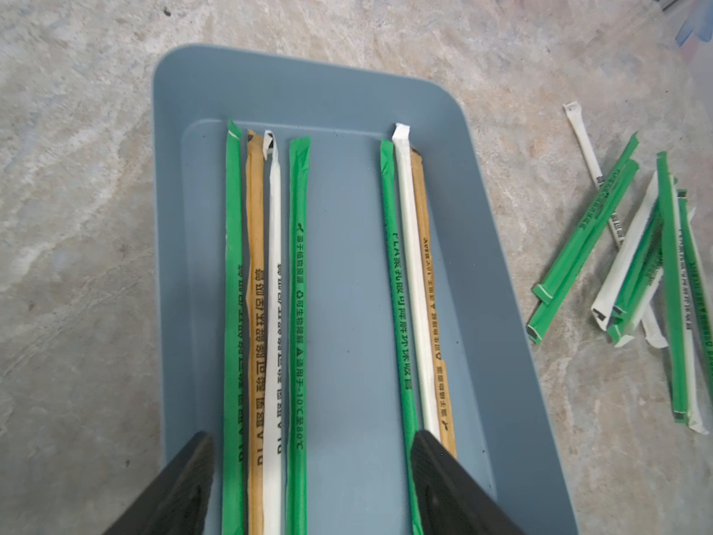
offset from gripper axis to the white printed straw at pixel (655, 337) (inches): 11 to the right / 3 down
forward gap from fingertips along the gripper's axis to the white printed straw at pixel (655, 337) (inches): 6
